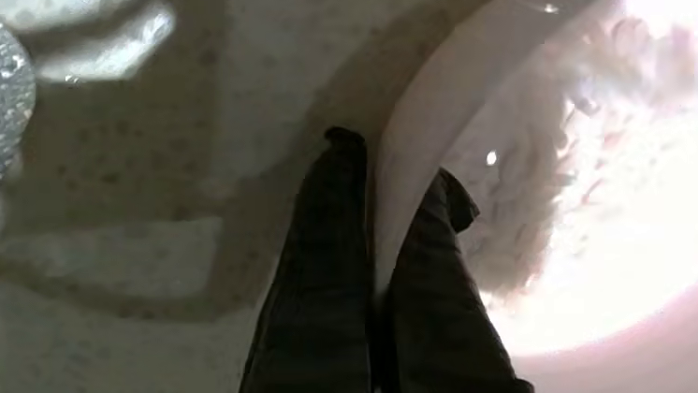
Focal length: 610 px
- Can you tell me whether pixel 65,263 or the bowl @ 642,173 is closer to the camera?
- pixel 65,263
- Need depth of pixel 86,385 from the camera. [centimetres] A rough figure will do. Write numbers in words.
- sixteen centimetres
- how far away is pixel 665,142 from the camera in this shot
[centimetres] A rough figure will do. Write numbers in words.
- seventeen centimetres
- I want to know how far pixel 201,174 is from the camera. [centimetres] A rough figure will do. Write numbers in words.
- fourteen centimetres
